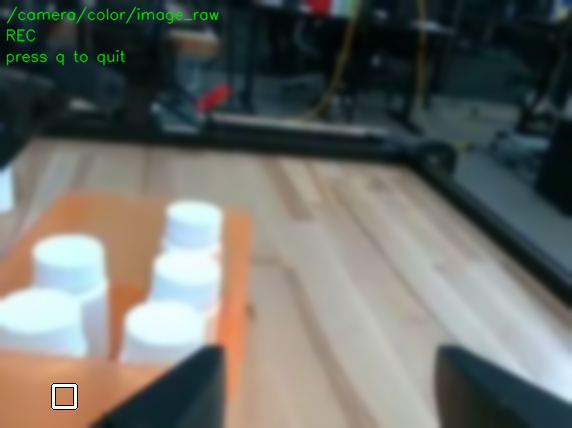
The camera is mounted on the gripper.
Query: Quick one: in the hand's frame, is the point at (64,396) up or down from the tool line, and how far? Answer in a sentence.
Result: Offset is 7.4 cm down.
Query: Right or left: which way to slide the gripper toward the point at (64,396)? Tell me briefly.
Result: Easy: left.
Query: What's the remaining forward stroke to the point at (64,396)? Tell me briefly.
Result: 11.2 cm ahead.
